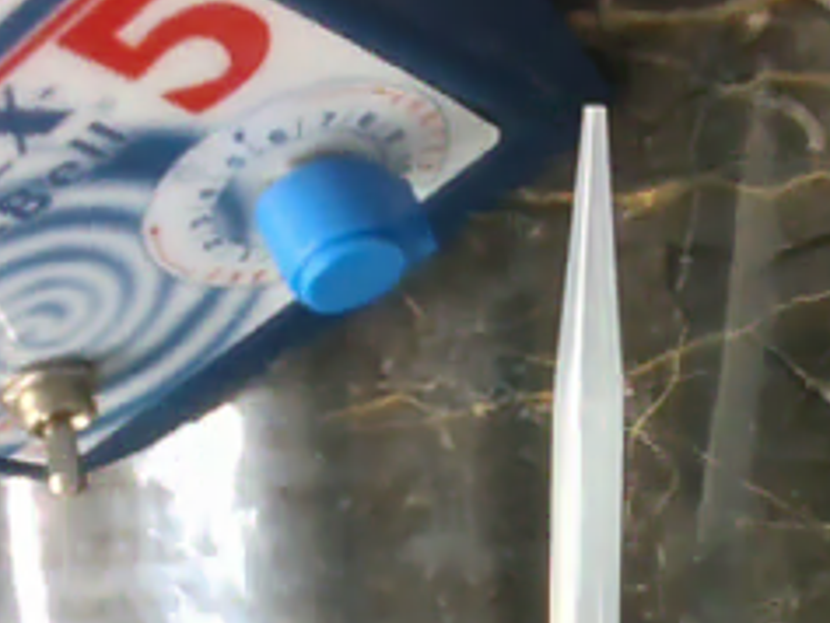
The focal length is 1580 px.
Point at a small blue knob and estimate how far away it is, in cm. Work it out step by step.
Pixel: (341, 222)
Endpoints: (312, 163), (377, 295)
Apparent size = sqrt((377 - 312)^2 + (295 - 163)^2) = 147 px
Real size: about 2.1 cm
Distance from the camera = focal length * real size / apparent size = 1580 * 2.1 / 147 = 22.6 cm
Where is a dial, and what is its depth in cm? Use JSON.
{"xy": [372, 120], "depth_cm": 23.4}
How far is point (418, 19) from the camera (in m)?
0.222
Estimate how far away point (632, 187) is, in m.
0.299
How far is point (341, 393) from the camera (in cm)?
32.3
